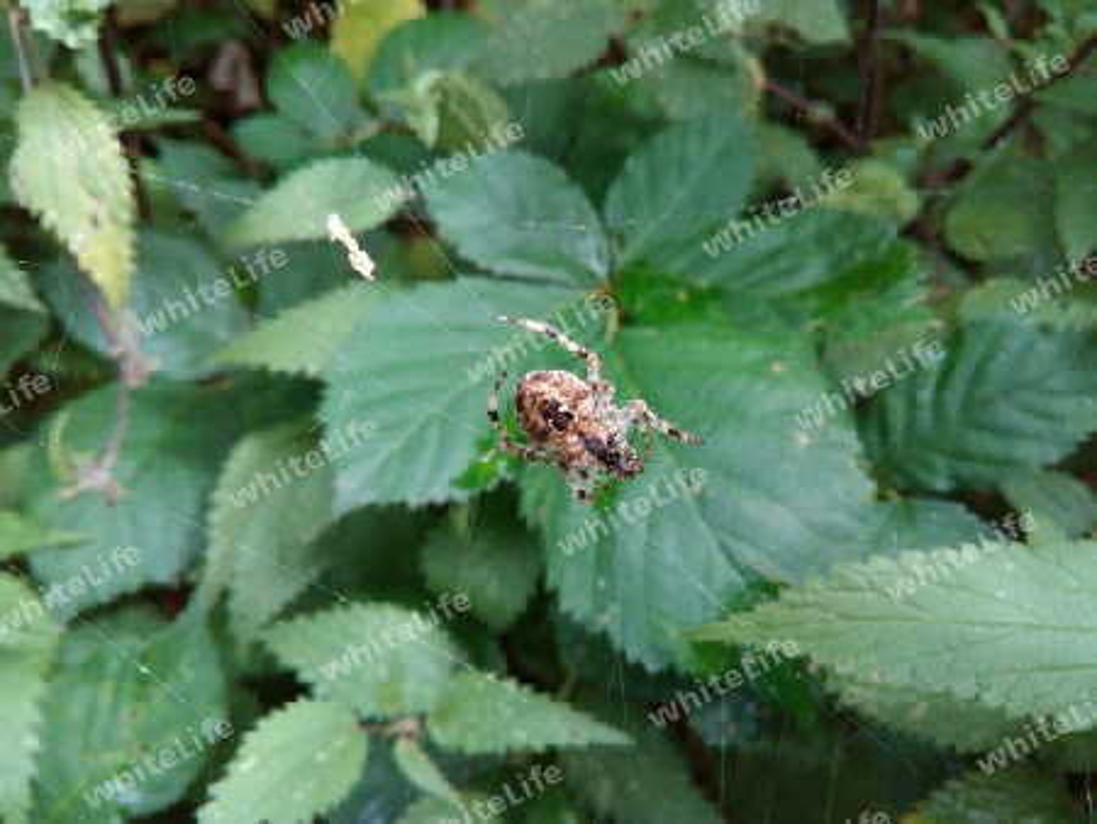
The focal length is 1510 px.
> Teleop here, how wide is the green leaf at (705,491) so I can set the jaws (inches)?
Around 2.1 inches, I'd say.
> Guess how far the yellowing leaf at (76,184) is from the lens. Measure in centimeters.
The depth is 23.7 centimeters.
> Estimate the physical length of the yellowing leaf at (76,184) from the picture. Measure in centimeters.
It measures roughly 3.6 centimeters.
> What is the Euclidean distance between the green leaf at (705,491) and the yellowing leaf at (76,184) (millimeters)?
Straight line: 109 millimeters.
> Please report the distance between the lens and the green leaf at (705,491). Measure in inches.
Around 8.9 inches.
